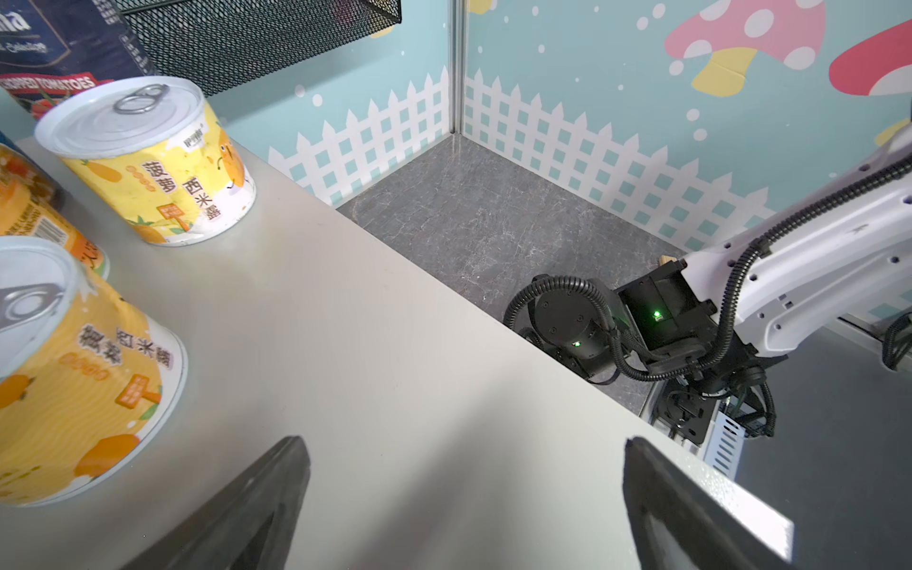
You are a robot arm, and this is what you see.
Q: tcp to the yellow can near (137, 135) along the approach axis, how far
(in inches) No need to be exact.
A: 5
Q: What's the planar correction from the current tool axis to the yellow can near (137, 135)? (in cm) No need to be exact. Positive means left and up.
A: (16, 7)
